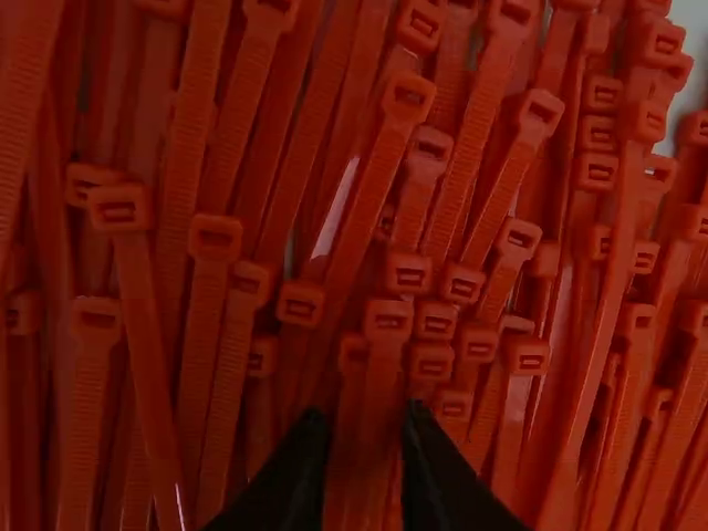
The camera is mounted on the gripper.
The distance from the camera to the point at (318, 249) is 8.8 cm.
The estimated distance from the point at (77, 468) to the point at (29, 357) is 2.4 cm.
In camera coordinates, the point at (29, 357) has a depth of 7.9 cm.
